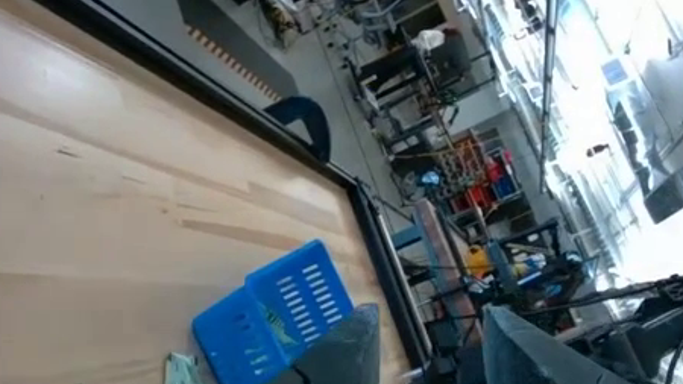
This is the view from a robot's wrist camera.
Question: how far ahead along the gripper direction is the blue basket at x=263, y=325
(a) 0.168 m
(b) 0.089 m
(c) 0.047 m
Answer: (a)

Question: Does reaching the blue basket mean moving the hand left or right?
(a) left
(b) right
Answer: (a)

